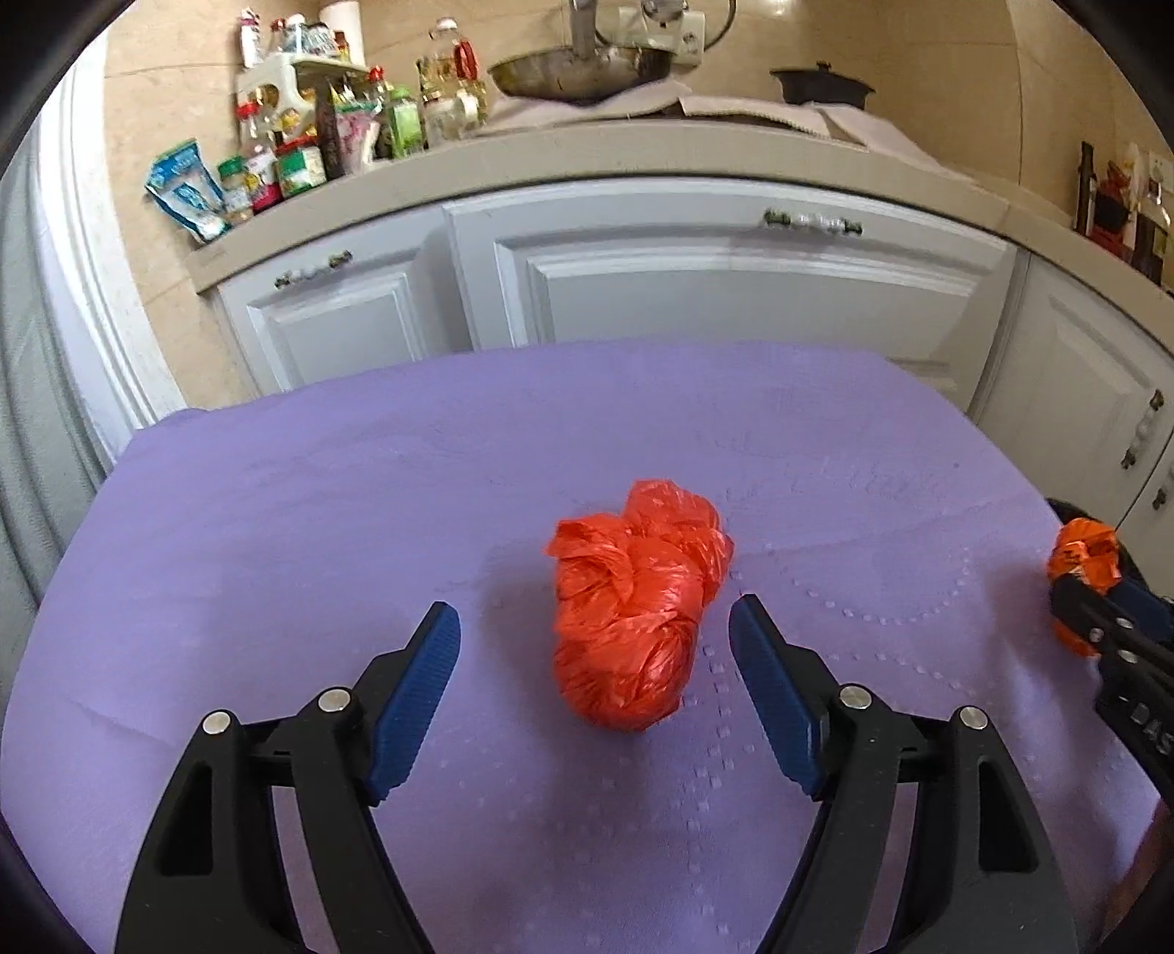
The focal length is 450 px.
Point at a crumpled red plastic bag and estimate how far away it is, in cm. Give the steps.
Pixel: (635, 602)
Endpoints: (555, 575), (699, 627)
Span in the image = sqrt((699 - 555)**2 + (627 - 575)**2) = 153 px
Physical span ~ 4.3 cm
Distance from the camera = focal length * physical span / span in the image = 450 * 4.3 / 153 = 12.6 cm
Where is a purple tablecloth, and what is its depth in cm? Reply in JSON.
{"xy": [294, 529], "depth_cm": 19.7}
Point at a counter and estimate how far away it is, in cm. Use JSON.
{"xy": [514, 155], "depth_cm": 36.4}
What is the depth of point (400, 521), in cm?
19.7
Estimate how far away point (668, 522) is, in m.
0.147
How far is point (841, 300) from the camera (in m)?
0.446
